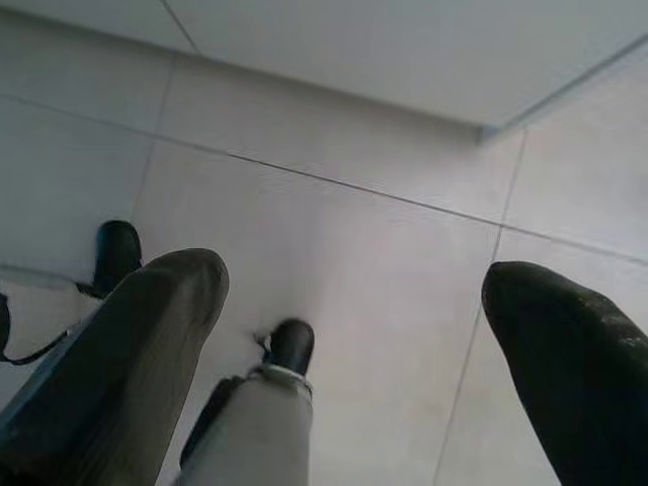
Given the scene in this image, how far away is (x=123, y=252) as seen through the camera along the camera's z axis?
62.0 cm

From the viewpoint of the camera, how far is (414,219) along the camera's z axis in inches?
25.24

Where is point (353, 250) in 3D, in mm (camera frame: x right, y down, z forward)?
(45, 19, 640)

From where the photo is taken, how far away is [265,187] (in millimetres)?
635

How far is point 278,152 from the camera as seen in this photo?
2.081 ft

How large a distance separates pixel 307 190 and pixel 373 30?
0.918 feet

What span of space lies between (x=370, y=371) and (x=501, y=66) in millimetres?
461

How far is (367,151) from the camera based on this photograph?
0.638 metres

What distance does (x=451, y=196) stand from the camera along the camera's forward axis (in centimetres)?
64.1

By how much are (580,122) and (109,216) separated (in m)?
0.743

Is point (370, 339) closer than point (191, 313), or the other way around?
point (191, 313)

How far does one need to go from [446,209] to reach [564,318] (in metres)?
0.592

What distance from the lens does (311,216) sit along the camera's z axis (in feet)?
2.090

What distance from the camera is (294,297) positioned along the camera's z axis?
2.099 feet

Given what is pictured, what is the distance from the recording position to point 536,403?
80 millimetres

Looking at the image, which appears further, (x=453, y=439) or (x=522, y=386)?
(x=453, y=439)

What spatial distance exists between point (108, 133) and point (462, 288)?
600mm

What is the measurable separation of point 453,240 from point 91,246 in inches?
22.10

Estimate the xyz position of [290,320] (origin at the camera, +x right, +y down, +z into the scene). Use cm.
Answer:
(-5.4, 12.8, 63.9)

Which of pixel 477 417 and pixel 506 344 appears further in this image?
pixel 477 417

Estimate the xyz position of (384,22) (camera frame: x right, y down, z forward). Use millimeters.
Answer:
(55, -200, 380)
